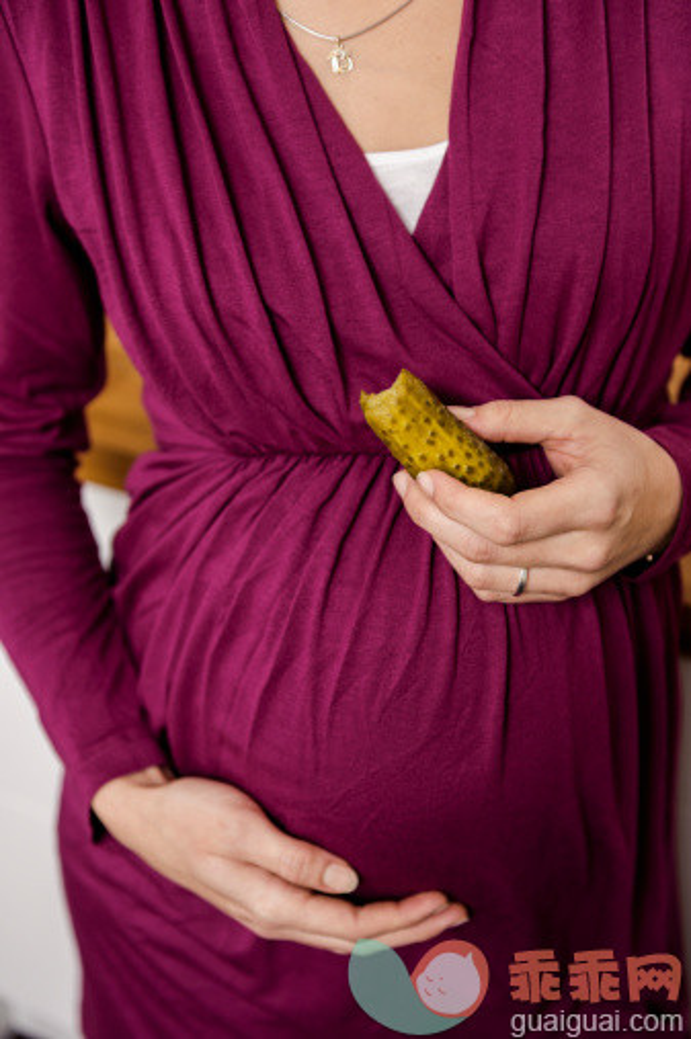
[request] Estimate the pickle at x=433, y=435's real width, not how big it looks in the image. Report lengths in cm.
[reply] roughly 3.3 centimeters
